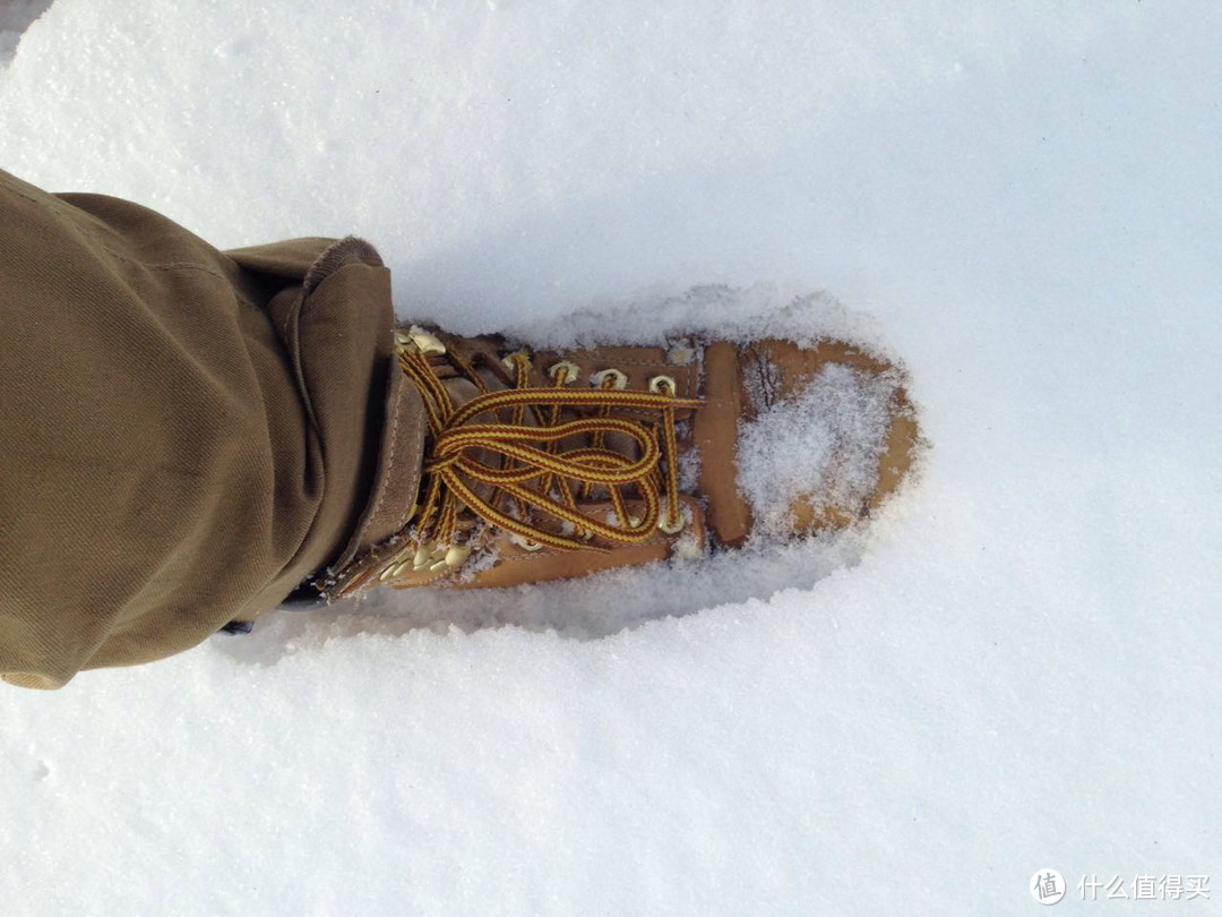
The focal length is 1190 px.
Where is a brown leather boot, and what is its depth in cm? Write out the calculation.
Position in the image: (630, 455)
Edge pixels: (318, 582), (914, 421)
Span in the image = √((914 - 318)² + (582 - 421)²) = 617 px
Real span ≈ 26.0 cm
Distance = focal length × real span / span in the image = 1190 × 26.0 / 617 = 50.1 cm
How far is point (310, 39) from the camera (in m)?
0.55
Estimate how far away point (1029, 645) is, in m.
0.52
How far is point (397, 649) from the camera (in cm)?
54.9
